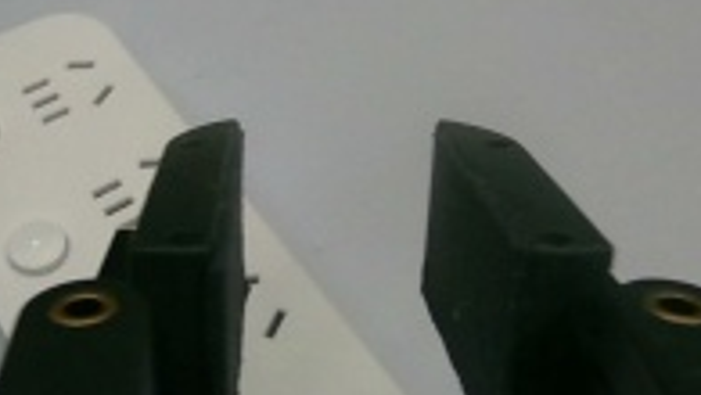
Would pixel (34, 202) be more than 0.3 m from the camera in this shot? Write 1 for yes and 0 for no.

0

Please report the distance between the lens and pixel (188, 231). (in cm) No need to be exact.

Close to 8 cm.

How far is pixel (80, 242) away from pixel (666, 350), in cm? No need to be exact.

Approximately 15 cm.

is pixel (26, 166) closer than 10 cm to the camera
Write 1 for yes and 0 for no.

0

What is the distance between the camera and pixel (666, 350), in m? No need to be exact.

The camera is 0.07 m from pixel (666, 350).

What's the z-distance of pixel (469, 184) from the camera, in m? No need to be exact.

Its depth is about 0.10 m.

